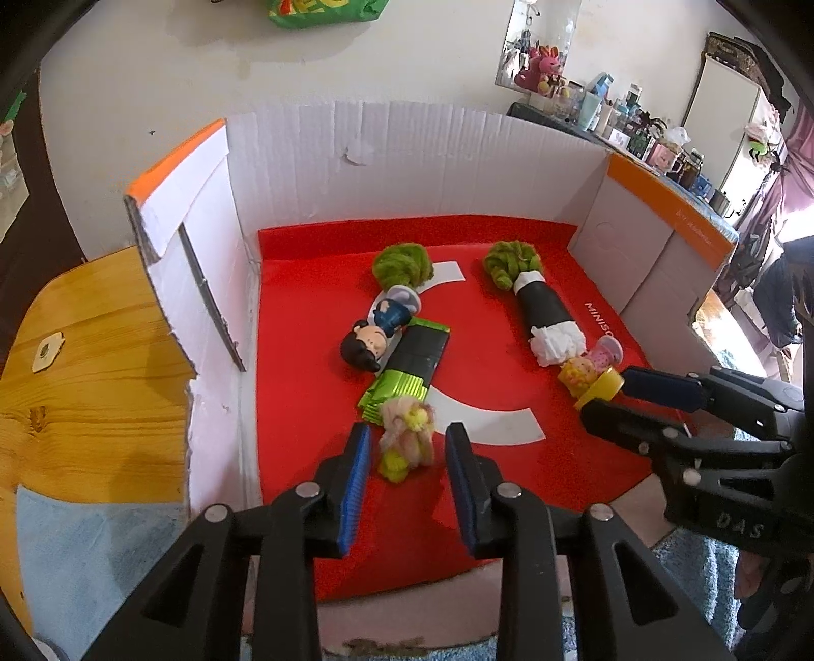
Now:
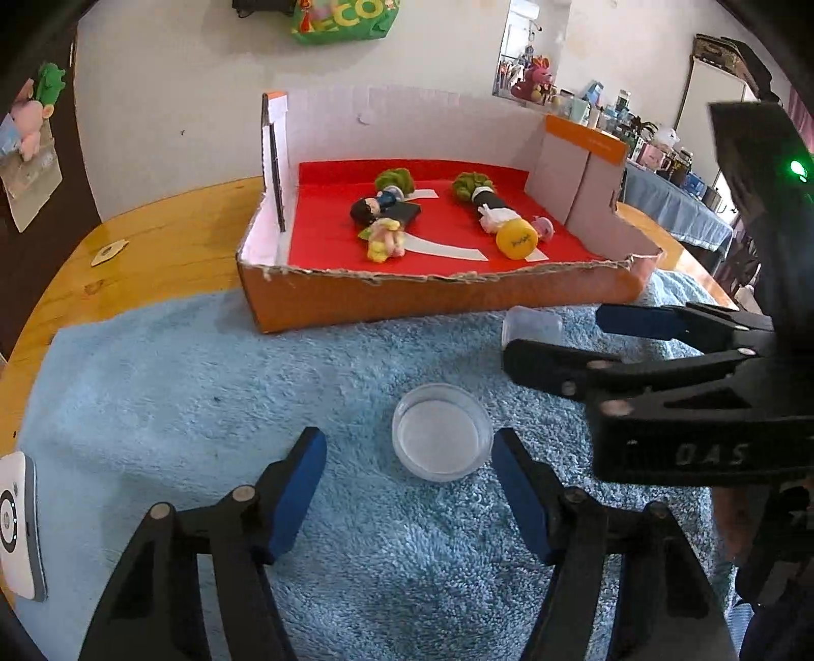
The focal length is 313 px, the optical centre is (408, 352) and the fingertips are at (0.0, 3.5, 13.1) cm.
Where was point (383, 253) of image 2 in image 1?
[404, 471]
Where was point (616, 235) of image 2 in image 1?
[689, 353]
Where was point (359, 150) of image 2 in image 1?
[348, 205]
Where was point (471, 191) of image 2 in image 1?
[513, 278]
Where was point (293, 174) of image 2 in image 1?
[251, 248]
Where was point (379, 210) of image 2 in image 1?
[384, 346]
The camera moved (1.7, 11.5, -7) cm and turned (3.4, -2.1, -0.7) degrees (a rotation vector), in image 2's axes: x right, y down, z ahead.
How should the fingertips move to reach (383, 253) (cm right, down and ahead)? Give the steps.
In image 1: (404, 471)
Lens distortion: small
Corrected for the turn = (404, 471) rotated by (-3.4, 2.1, 0.7) degrees = (414, 493)
Parallax in y = 493 − 253 = 240 px
Pixels from centre = 493 − 352 = 141 px
Depth = (focal length × move down − pixels from centre × move ahead) ÷ parallax = (313 × 11.5 − 141 × (-7)) ÷ 240 = (3599.5 − (-987)) ÷ 240 = 4586.5 ÷ 240 = 19.1 cm
Right of the camera ≈ -1.5 cm
Down from the camera ≈ -6.3 cm
Offset = (right, down, depth) − fingertips = (-1.5, -6.3, 19.1) − (0.0, 3.5, 13.1) = (-1.5, -9.8, 6.0) cm
Between the fingers? no
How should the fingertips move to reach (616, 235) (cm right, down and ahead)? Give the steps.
In image 1: (689, 353)
Lens distortion: too large to triangulate
Estimated depth ≈ 21.2 cm
Right of the camera ≈ 18.0 cm
Down from the camera ≈ -10.1 cm
Offset = (right, down, depth) − fingertips = (18.0, -10.1, 21.2) − (0.0, 3.5, 13.1) = (18.0, -13.6, 8.1) cm
Between the fingers? no
